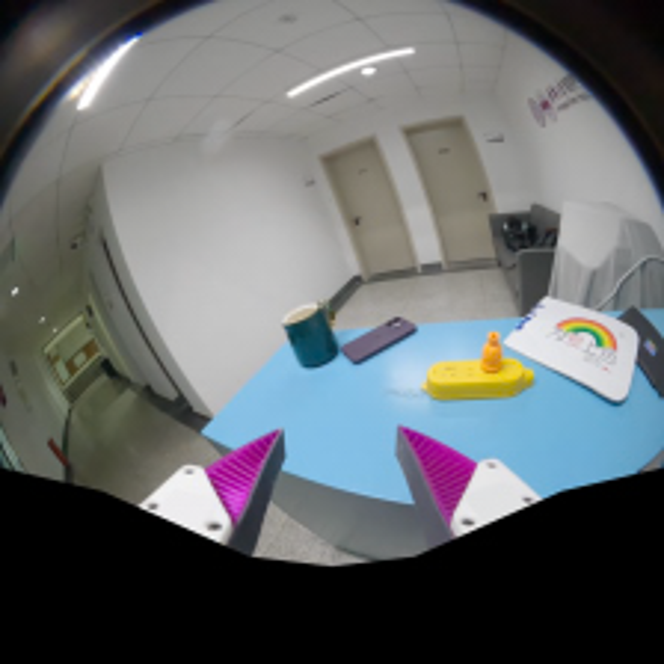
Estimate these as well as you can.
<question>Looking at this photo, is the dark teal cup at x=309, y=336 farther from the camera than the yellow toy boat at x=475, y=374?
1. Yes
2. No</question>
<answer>1</answer>
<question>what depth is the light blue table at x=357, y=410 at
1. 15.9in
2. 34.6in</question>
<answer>1</answer>
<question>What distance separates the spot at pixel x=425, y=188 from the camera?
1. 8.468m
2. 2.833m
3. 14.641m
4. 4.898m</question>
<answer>2</answer>
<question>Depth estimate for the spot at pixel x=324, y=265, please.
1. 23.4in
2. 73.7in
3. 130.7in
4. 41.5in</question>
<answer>3</answer>
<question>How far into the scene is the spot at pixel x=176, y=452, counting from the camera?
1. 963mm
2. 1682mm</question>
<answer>2</answer>
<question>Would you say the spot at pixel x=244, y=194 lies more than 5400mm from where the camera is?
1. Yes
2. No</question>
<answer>2</answer>
